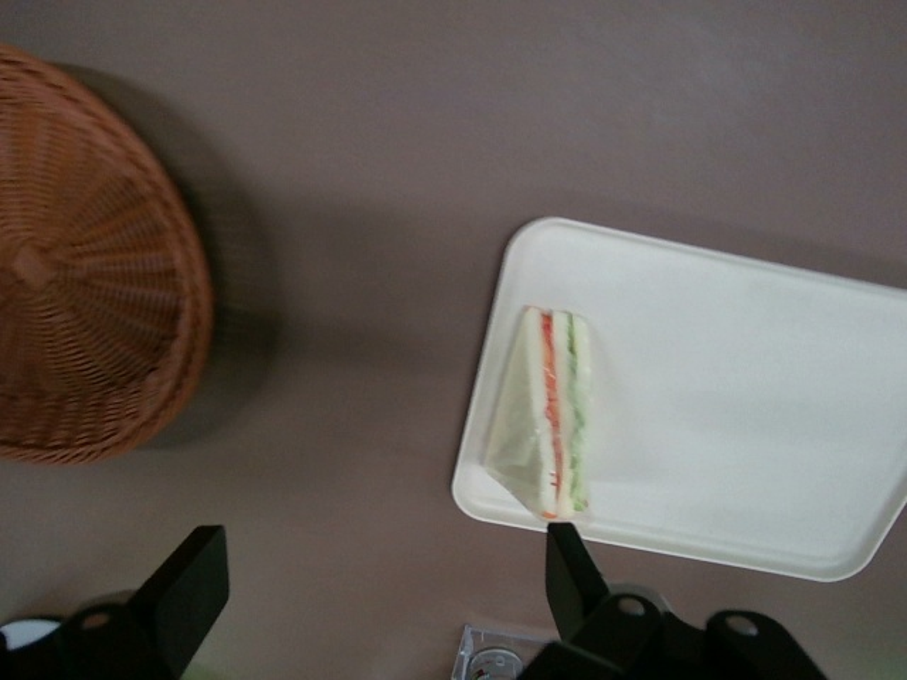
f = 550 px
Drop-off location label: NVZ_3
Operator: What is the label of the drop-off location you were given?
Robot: The drop-off location label is NVZ_3.
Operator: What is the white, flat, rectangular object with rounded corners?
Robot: It is a tray.
Operator: Must the end effector translate rightward to align with the tray located at 737,411?
Robot: Yep
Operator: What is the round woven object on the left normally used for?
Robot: It is normally used for holding or carrying things such as bread or fruit.
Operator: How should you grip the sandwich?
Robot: Gently, without squashing it.
